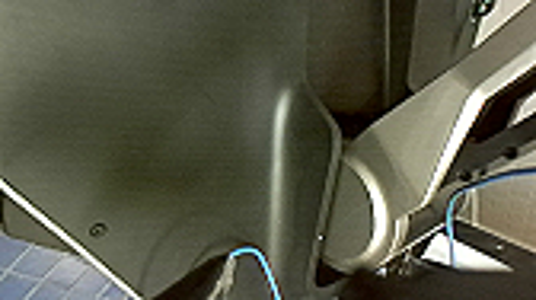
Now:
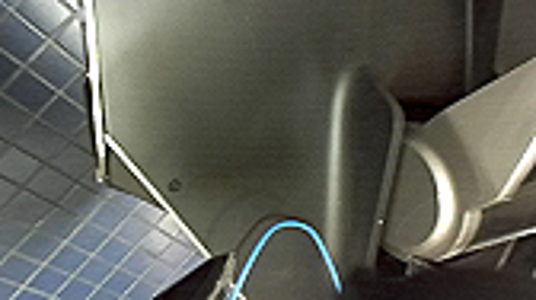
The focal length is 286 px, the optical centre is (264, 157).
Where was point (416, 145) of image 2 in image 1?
[349, 161]
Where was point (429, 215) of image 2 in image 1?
[365, 227]
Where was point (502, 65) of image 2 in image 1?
[411, 80]
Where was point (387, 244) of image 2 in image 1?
[326, 256]
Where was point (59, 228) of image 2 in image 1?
out of view
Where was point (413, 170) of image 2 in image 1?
[349, 185]
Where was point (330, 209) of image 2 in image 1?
[273, 228]
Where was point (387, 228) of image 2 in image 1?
[326, 242]
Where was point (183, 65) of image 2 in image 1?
[102, 84]
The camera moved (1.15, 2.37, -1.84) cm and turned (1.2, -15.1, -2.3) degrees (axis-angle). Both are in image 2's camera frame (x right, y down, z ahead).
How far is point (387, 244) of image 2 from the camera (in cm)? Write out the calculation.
Match in image 1: (326, 256)
Lens distortion: small
Without the rotation = (326, 256) rotated by (-1.2, 15.1, 2.3) degrees = (408, 277)
Parallax in y = 277 - 244 = 33 px
Pixels from centre = 277 - 157 = 120 px
Depth = (focal length * move down - pixels from centre * move ahead) / parallax = (286 * 2.37 - 120 * (-1.84)) / 33 = (677.82 - (-220.8)) / 33 = 898.62 / 33 = 27.2 cm
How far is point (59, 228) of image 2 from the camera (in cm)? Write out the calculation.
Match in image 1: out of view, so can't triangulate
Depth by eye: about 49.1 cm
